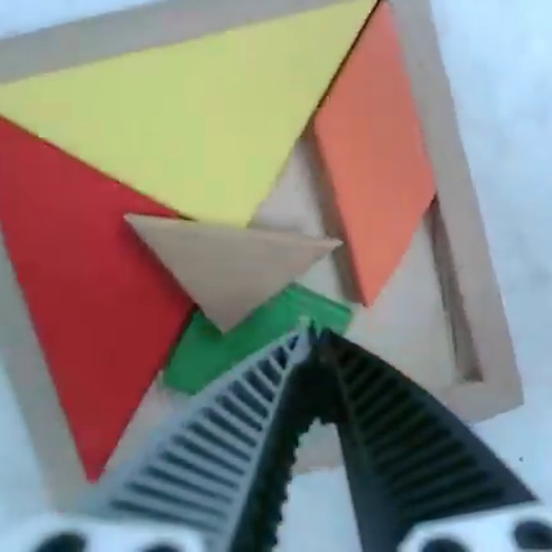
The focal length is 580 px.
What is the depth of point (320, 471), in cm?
15.9
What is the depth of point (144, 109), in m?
0.14
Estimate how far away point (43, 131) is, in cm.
13.5
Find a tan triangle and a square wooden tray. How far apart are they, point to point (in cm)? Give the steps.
Tan triangle: pixel (227, 261), depth ≈ 13.8 cm
Square wooden tray: pixel (196, 7), depth ≈ 13.7 cm
Gap across the image ≈ 6.0 cm
Depth gap = 13.8 - 13.7 = 0.1 cm
Total distance = sqrt(gap across the image^2 + depth gap^2) = sqrt(6.0^2 + 0.1^2) = 6.0 cm
